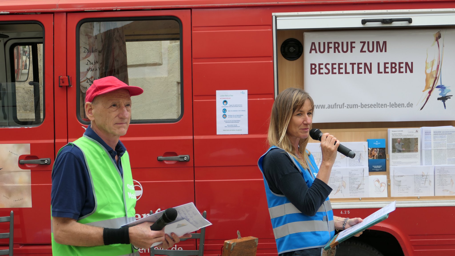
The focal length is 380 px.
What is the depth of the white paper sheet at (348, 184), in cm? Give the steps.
Edge pixels: (327, 183), (368, 183)
Actual size ~ 32.3 cm
Size in pixels = 368 - 327 = 41 px
Depth = focal length * actual size / size in pixels = 380 * 32.3 / 41 = 299.4 cm
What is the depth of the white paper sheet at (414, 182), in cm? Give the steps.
Edge pixels: (390, 181), (434, 181)
Actual size ~ 34.7 cm
Size in pixels = 434 - 390 = 44 px
Depth = focal length * actual size / size in pixels = 380 * 34.7 / 44 = 299.7 cm
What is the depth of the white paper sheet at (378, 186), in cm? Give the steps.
Edge pixels: (378, 175), (378, 197)
Actual size ~ 17.8 cm
Size in pixels = 197 - 175 = 22 px
Depth = focal length * actual size / size in pixels = 380 * 17.8 / 22 = 307.5 cm
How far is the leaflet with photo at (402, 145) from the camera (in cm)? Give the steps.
Edge pixels: (404, 128), (404, 165)
Actual size ~ 29.9 cm
Size in pixels = 165 - 128 = 37 px
Depth = focal length * actual size / size in pixels = 380 * 29.9 / 37 = 307.1 cm
